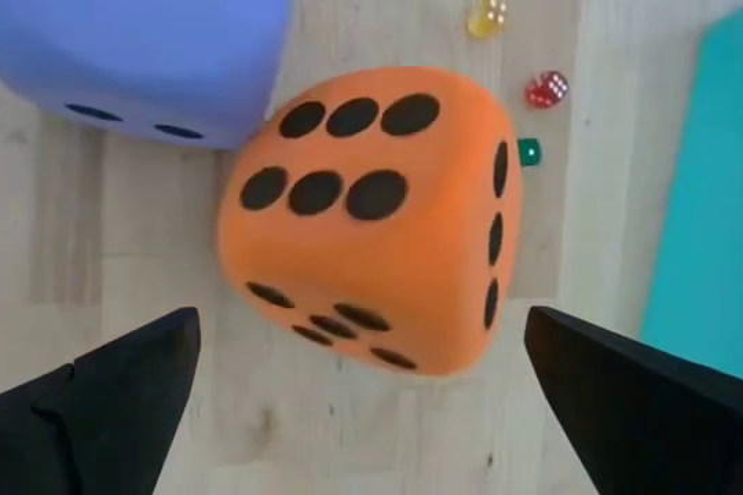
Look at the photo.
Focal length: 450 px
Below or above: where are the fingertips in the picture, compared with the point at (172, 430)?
The fingertips appear above the point at (172, 430) in the picture.
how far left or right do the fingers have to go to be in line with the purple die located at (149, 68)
Best guess: 5.4 centimetres left.
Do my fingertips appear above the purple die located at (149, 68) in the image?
No.
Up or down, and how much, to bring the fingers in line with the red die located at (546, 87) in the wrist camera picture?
Roughly 5.4 centimetres up.
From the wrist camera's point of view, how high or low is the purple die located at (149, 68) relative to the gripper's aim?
Nudge it 5.9 centimetres up.
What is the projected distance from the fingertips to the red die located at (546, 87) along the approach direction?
Approx. 15.2 centimetres.
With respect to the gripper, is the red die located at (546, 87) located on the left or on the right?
The red die located at (546, 87)? right.
